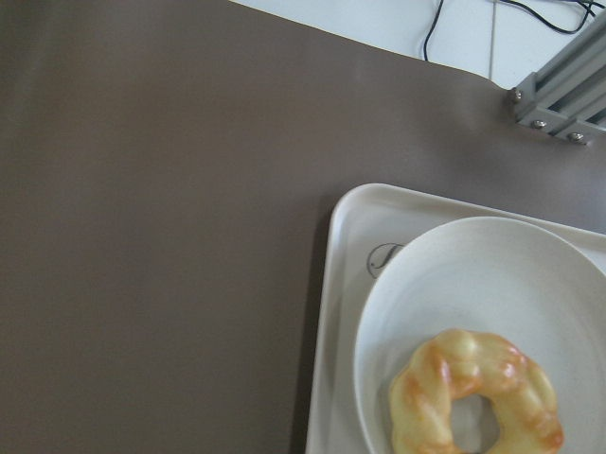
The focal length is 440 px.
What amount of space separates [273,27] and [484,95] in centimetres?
16.6

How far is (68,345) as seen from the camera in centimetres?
22.6

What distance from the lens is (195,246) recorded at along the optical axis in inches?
10.04

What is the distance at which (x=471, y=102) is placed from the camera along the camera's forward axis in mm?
331

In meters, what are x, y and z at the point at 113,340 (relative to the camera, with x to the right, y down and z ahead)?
(-0.100, 0.058, 0.232)

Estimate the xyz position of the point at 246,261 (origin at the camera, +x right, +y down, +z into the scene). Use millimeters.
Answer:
(-33, 19, 258)

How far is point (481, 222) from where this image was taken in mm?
274

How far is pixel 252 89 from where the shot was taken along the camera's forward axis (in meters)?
0.295

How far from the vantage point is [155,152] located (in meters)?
0.268

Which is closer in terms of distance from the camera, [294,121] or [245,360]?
[245,360]

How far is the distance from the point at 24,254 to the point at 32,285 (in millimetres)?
18

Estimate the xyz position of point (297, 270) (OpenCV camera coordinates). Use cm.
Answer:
(-0.3, 2.5, 26.2)

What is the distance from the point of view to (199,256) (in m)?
0.254

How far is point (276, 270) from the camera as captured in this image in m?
0.260

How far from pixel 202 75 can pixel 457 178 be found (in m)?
0.187

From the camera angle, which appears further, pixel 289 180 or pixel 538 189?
pixel 538 189

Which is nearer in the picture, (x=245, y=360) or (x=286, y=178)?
(x=245, y=360)

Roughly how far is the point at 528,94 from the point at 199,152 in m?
0.249

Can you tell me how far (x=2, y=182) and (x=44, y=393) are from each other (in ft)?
0.388

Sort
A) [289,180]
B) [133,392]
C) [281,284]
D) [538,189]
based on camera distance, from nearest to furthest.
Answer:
[133,392] → [281,284] → [289,180] → [538,189]

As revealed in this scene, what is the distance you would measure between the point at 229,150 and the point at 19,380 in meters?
0.168

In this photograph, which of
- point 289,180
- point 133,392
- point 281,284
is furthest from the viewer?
point 289,180

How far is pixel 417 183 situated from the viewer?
298mm
